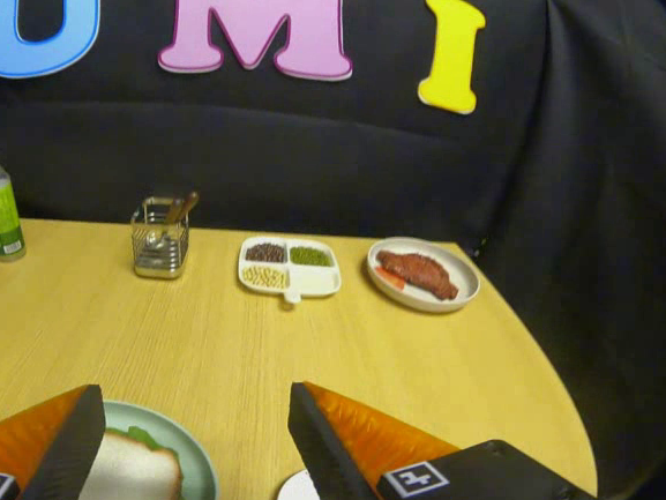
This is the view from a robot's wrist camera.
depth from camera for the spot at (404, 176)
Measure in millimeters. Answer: 749 mm.
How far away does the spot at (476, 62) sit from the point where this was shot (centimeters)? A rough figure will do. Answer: 66 cm.
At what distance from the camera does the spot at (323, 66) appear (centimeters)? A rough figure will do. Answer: 59 cm.
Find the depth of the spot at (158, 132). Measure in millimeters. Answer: 582 mm.
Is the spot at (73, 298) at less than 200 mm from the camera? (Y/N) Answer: N.
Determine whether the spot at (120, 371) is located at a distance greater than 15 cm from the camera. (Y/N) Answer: Y.
